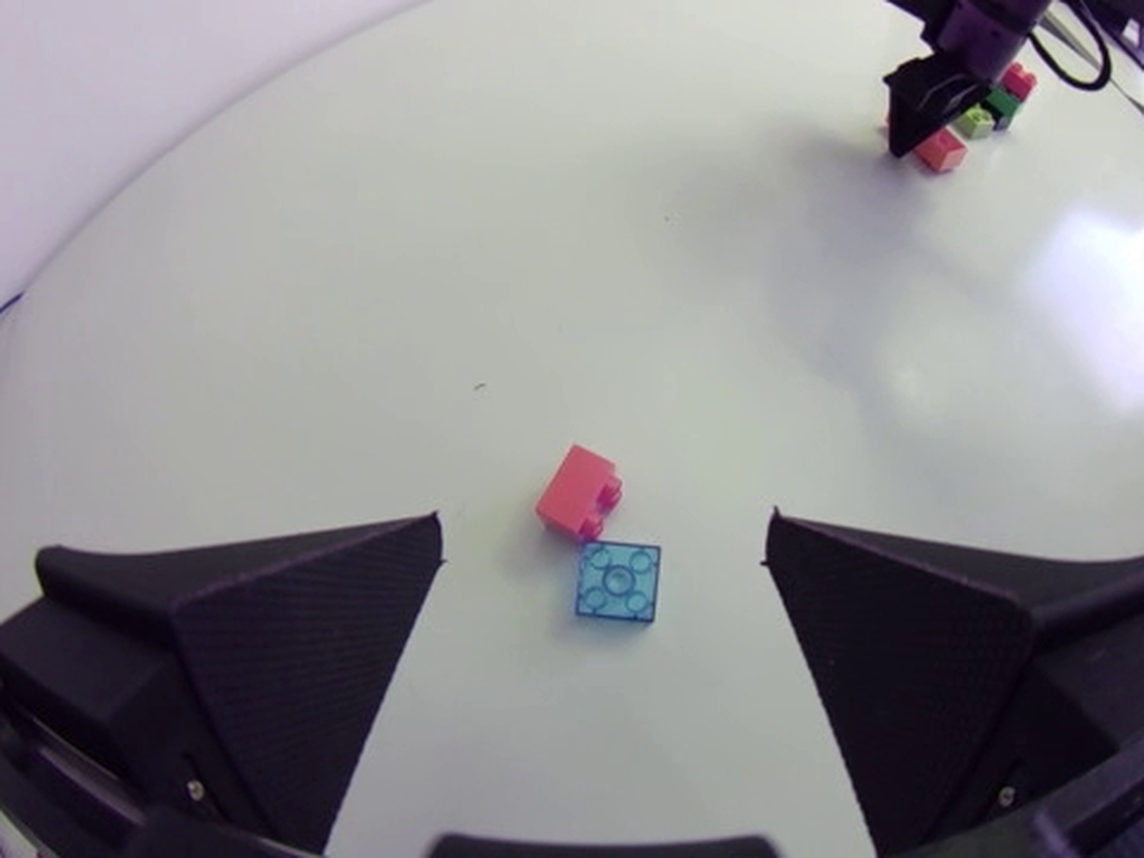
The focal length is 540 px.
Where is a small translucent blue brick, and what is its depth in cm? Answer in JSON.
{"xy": [620, 568], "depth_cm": 20.3}
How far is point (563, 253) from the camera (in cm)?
29.8
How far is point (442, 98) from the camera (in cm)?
38.0
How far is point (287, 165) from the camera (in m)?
0.361
